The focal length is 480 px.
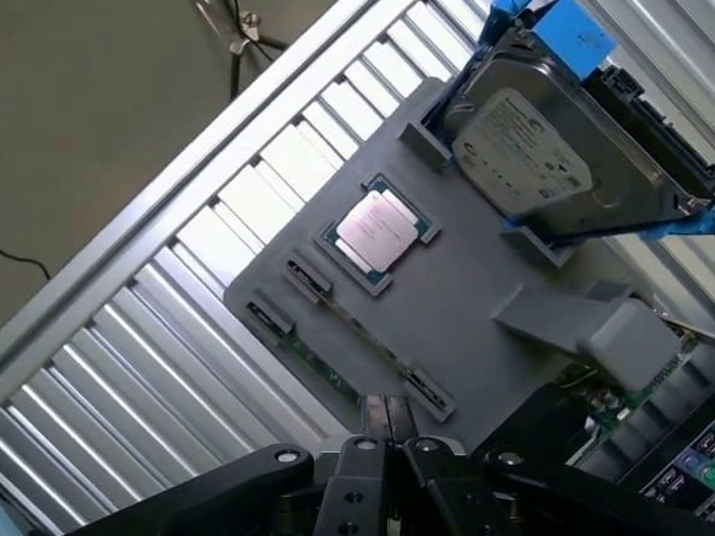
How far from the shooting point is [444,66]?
0.33 meters

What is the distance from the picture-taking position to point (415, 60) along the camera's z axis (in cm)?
33.1

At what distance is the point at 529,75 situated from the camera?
7.40 inches

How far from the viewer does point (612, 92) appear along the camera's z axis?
17.8 centimetres

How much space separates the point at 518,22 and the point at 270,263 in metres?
0.21

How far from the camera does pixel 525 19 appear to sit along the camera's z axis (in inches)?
6.92

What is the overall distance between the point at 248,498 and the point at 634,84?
18.8 cm

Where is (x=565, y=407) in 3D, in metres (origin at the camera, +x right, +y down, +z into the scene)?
(0.118, 0.079, 0.273)

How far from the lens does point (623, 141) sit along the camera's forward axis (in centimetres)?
18.3

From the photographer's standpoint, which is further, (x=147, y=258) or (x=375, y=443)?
(x=147, y=258)

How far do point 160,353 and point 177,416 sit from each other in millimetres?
45

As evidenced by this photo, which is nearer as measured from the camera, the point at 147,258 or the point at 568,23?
the point at 568,23

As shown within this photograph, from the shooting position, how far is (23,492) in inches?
12.76

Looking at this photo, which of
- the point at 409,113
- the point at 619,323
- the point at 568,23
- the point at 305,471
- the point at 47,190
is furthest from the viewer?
the point at 47,190

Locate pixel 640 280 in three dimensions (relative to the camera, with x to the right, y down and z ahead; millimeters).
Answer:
(196, 9, 336)

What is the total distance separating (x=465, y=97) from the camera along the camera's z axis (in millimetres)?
242

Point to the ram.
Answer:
(323, 364)

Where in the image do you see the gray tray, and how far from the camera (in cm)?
(471, 308), 32.8 cm

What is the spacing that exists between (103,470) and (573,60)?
14.38 inches
